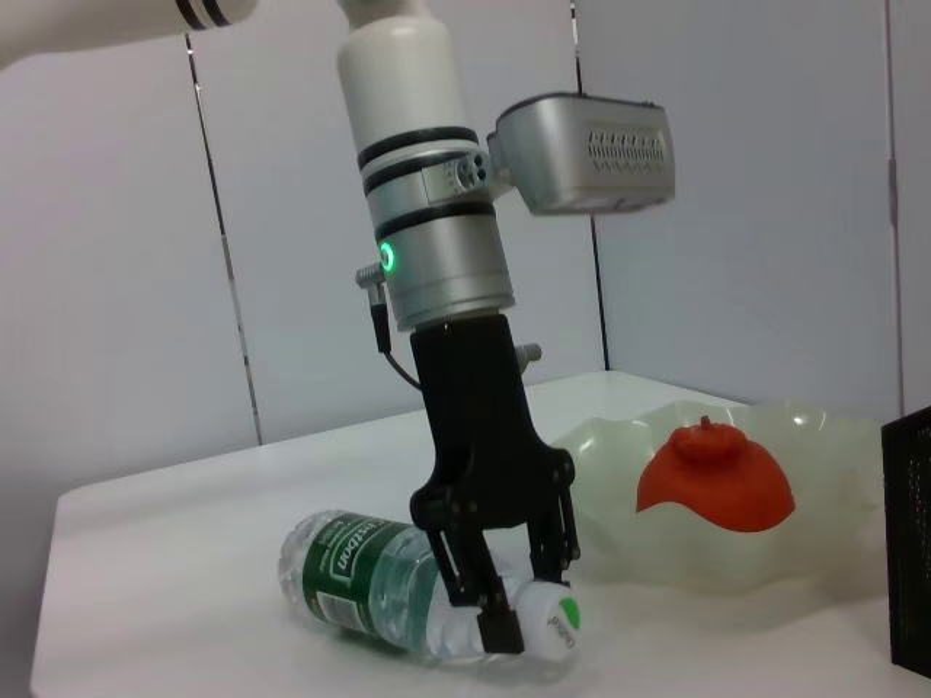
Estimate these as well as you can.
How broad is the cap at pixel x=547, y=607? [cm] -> 2.8cm
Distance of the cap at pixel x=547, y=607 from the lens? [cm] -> 38.7cm
